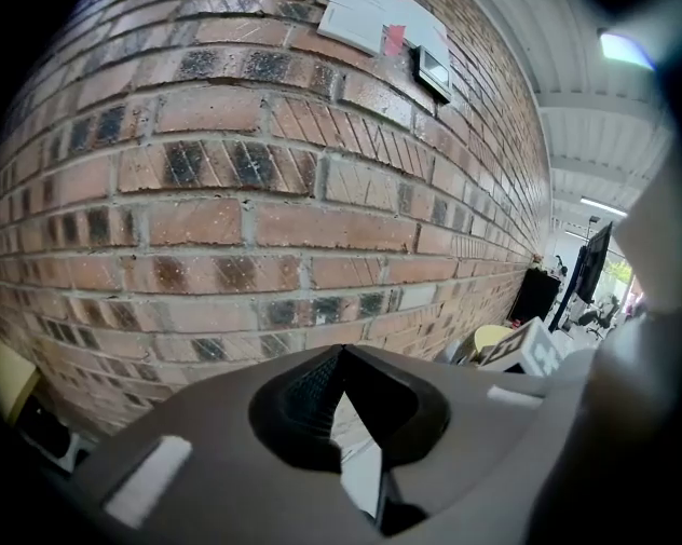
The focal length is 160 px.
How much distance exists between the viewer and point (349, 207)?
195 millimetres

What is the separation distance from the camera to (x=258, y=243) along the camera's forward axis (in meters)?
0.17

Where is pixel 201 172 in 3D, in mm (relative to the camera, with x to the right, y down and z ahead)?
(-138, -99, 116)

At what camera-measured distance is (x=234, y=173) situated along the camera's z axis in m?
0.13

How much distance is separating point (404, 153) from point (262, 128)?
7.31 inches

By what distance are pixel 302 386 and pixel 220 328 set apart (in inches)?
7.42

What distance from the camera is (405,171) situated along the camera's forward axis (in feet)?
0.67

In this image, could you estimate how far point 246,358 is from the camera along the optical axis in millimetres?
217

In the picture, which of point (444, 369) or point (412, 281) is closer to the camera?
point (444, 369)

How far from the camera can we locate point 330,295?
0.23 metres

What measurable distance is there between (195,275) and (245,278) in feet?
0.19

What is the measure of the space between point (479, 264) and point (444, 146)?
0.39 m

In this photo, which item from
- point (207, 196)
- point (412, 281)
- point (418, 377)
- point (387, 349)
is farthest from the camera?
point (387, 349)

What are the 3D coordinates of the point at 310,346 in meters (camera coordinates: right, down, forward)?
(-0.052, 0.126, 0.258)

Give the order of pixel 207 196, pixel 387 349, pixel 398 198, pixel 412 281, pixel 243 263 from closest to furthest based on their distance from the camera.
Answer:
pixel 207 196, pixel 243 263, pixel 398 198, pixel 412 281, pixel 387 349

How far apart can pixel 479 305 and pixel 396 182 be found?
2.347 feet

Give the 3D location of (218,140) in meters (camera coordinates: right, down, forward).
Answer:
(-0.121, -0.129, 0.111)

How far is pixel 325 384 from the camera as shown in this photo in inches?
3.18

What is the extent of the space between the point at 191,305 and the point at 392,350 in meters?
0.41

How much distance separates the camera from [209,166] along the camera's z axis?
4.62 inches

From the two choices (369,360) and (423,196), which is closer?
(369,360)

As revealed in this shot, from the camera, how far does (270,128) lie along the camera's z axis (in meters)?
0.13

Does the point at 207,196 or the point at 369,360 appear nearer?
the point at 369,360
